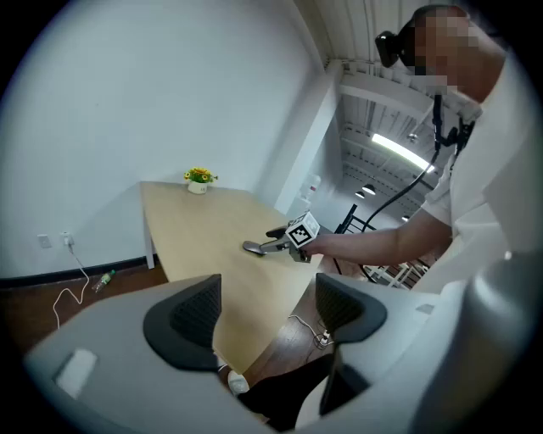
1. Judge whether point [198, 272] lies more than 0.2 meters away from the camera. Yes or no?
Yes.
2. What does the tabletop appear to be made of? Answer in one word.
Wood
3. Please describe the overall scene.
A person in a white top, wearing a headset, reaches over a long light-brown table with a handheld device that has a black-and-white marker cube on it. A small pot of yellow flowers stands at the far end of the table, near a plain pale wall. Beyond the person is a large room with a high white ceiling and bright lights.
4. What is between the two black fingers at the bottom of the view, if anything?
Nothing, they look empty.
